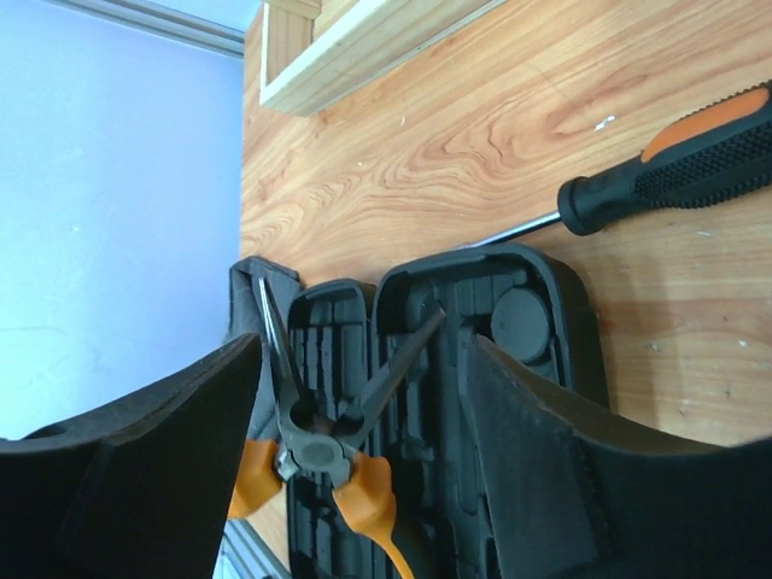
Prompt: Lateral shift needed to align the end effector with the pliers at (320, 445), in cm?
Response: I'd say 1.2 centimeters left.

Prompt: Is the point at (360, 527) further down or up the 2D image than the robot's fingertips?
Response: In the 2D image, the point at (360, 527) appears further down.

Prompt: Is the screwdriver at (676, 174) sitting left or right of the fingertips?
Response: Right, that's it.

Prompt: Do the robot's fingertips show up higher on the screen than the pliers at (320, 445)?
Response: Yes.

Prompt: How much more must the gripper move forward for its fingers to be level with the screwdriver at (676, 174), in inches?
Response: Estimated 1.8 inches.

